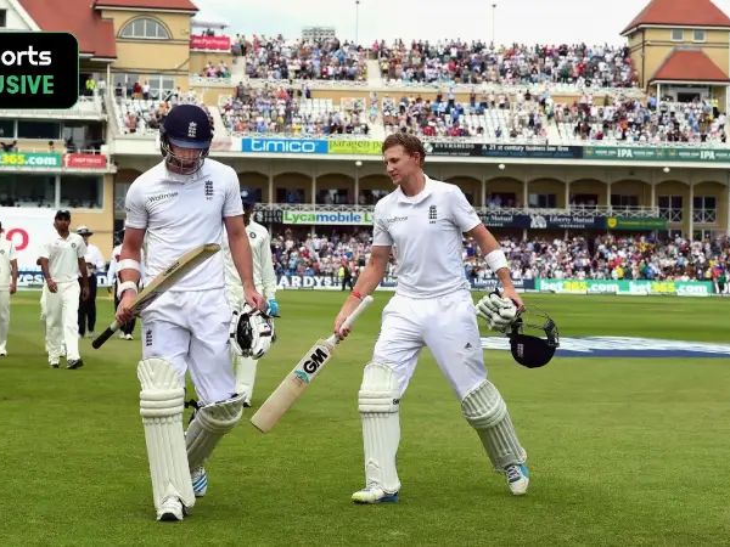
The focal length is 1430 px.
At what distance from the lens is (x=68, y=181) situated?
3090 inches

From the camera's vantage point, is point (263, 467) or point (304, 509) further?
point (263, 467)

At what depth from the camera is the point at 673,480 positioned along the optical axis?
9.81 m

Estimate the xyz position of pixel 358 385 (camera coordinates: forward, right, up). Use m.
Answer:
(17.67, -0.08, -1.39)

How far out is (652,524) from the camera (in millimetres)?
8148

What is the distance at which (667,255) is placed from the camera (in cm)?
7594

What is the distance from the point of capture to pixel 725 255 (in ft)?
247

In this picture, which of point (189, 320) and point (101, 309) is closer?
point (189, 320)

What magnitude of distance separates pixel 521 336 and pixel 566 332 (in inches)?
839

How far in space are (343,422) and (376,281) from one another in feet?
13.3

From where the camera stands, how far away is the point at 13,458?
1063 cm

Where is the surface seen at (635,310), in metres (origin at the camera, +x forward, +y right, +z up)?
(44.97, 8.52, -1.17)

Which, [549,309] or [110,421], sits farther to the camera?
[549,309]

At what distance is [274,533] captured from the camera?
7822mm

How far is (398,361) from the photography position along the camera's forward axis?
9.20 meters

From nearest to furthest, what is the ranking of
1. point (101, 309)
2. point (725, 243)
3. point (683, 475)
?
point (683, 475) → point (101, 309) → point (725, 243)

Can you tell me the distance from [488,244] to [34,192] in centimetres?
7074

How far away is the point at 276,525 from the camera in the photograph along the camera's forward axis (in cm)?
804

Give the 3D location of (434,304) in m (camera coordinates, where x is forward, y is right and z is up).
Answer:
(9.25, 0.45, -0.20)

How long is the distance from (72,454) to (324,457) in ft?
6.35

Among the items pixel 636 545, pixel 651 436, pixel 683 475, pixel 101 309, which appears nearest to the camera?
pixel 636 545

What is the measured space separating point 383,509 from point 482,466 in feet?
7.03

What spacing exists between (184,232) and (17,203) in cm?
7074
